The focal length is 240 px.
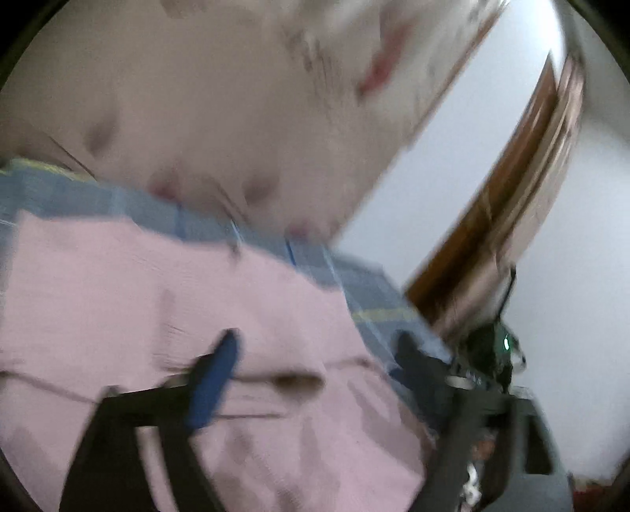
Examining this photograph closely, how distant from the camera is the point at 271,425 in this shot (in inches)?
7.24

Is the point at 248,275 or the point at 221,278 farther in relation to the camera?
the point at 248,275

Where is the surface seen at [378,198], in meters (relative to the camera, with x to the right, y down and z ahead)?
(0.149, -0.161, 0.553)

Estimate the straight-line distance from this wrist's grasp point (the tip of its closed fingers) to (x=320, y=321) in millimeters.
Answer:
222

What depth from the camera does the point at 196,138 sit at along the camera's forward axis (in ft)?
0.929

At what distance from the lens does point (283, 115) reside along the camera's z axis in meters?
0.299

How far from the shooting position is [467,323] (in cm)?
129.8

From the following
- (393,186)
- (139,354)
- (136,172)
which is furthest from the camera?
(393,186)

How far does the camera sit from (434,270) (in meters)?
0.994

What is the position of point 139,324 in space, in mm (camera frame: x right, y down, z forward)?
(-168, 56, 180)

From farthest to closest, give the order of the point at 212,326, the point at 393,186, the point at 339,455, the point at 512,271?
the point at 512,271, the point at 393,186, the point at 212,326, the point at 339,455

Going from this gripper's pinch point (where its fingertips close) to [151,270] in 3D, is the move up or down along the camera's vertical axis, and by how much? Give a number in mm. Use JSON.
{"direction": "up", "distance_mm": 29}

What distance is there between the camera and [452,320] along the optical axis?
114.2cm

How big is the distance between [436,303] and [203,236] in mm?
1177

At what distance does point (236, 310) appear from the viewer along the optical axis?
0.278 meters

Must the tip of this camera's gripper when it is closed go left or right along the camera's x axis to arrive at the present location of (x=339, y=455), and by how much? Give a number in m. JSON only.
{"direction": "right", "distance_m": 0.023}

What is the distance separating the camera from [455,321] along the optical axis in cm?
117.1

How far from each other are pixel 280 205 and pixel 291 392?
318mm

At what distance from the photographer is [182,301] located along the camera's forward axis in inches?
9.34

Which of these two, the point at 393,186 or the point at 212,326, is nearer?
the point at 212,326

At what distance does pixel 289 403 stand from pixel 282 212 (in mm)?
335

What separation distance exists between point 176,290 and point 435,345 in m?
0.632

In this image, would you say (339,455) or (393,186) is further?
(393,186)

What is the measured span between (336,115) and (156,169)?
0.964ft

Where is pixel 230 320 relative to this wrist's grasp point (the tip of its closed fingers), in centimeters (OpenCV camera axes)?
(-9.8, 2.8, 13.0)

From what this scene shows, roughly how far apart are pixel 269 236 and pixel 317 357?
0.270 metres

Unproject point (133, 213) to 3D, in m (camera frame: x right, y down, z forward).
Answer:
(-0.271, -0.077, 0.276)
